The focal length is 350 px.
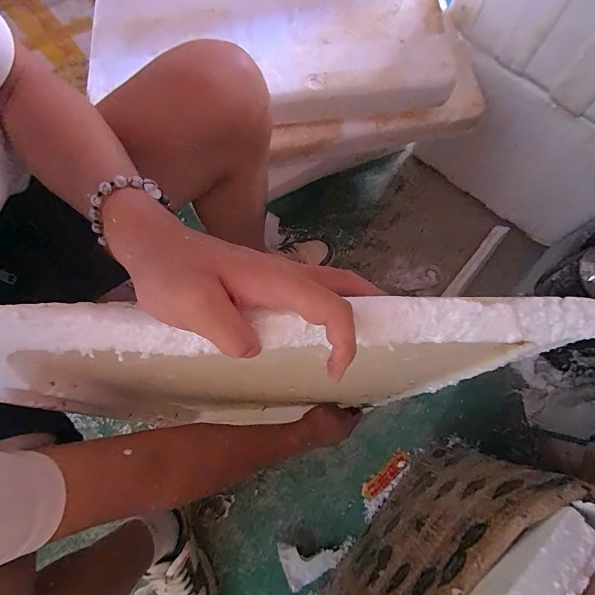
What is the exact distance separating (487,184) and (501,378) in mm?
470

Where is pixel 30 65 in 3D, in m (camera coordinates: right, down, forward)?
(-0.234, -0.204, 0.303)

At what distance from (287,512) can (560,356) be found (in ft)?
2.154

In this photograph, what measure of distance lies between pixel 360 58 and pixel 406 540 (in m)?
0.717

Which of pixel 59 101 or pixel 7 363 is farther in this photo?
pixel 59 101

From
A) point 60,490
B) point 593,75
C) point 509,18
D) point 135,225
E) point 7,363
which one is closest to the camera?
point 135,225

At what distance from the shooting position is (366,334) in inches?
9.26

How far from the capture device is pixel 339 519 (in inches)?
27.27

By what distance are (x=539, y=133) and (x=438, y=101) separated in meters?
0.281

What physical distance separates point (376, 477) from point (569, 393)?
1.435 feet

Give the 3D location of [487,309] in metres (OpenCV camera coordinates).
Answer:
(0.123, 0.008, 0.224)

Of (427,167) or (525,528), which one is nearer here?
(525,528)

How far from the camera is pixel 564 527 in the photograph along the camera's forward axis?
327 millimetres

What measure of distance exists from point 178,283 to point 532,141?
81.0cm

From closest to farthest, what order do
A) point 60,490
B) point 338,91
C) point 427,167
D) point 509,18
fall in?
point 60,490
point 338,91
point 509,18
point 427,167

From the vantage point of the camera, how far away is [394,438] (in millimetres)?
750

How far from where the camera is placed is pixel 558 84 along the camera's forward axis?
63.7cm

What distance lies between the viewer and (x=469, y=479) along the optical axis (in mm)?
505

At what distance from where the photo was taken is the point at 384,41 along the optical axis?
548 mm

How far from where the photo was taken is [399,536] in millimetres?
504

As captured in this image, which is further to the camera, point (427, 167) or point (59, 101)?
point (427, 167)

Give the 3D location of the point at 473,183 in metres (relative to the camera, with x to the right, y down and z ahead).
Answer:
(0.449, -0.293, 0.885)

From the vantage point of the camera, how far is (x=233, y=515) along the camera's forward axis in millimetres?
687
